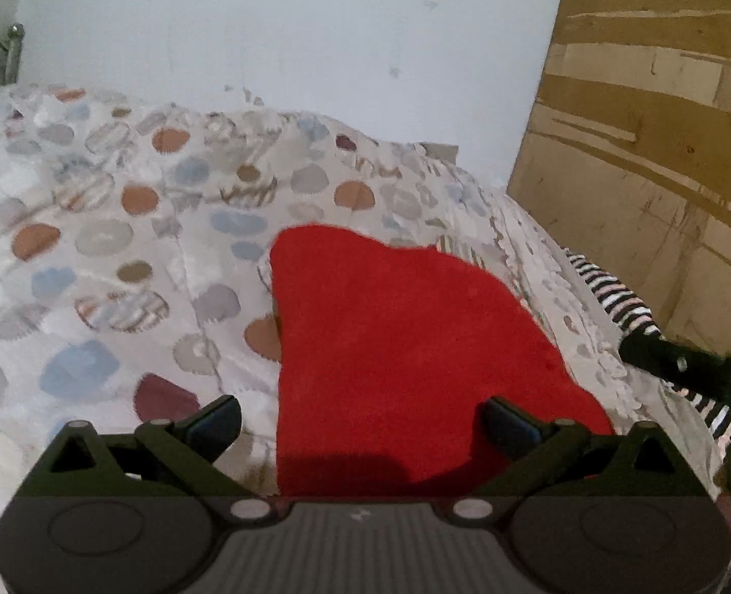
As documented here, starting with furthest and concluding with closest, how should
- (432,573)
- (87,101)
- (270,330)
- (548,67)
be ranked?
1. (548,67)
2. (87,101)
3. (270,330)
4. (432,573)

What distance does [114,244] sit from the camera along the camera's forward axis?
13.33 inches

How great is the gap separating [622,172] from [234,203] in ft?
3.559

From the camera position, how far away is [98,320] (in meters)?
0.247

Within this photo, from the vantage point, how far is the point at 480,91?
1.333 metres

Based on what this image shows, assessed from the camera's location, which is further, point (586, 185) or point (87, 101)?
point (586, 185)

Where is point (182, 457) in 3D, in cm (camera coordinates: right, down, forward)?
(-4.3, 3.7, 7.5)

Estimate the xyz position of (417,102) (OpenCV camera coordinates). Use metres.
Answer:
(0.203, -0.766, 1.342)

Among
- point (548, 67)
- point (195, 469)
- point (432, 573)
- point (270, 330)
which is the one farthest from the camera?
point (548, 67)

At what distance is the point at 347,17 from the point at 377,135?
50.3cm

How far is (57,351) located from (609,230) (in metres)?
1.264

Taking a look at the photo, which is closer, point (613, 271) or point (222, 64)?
point (613, 271)

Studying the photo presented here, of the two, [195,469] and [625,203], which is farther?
[625,203]

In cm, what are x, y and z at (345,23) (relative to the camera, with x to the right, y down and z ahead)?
(-7.3, -102.2, 114.1)

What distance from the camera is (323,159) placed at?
57.3 centimetres

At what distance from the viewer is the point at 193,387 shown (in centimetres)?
22.8

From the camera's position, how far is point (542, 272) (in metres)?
0.556

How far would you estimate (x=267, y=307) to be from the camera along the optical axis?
0.328 metres

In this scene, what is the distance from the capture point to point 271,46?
1.151 m

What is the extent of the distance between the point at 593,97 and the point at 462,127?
1.851ft

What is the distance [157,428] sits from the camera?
0.087 metres

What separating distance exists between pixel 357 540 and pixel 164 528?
0.032 meters

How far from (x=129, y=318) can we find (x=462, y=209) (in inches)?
21.36
